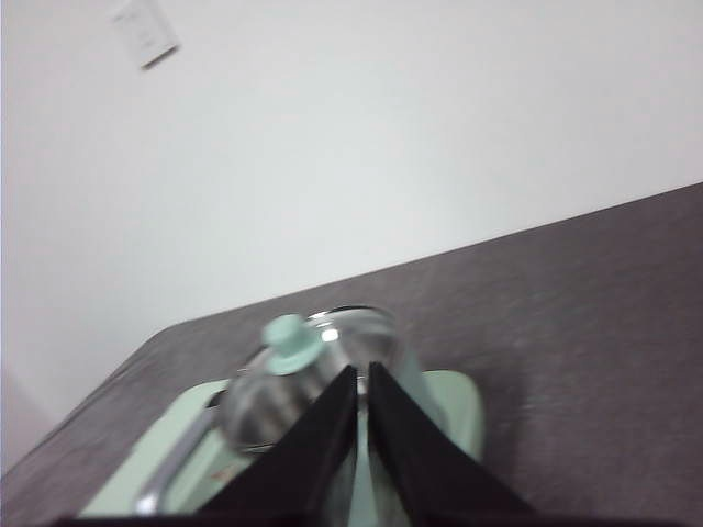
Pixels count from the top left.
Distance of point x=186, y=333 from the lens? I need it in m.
Depth: 1.02 m.
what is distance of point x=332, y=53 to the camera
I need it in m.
About 0.73 m.
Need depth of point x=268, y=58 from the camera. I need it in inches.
The camera is 30 in from point x=268, y=58.
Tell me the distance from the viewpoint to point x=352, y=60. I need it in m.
The camera is 0.73 m from point x=352, y=60.
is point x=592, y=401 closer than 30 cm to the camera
No
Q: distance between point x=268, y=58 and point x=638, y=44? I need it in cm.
Roughly 51 cm.
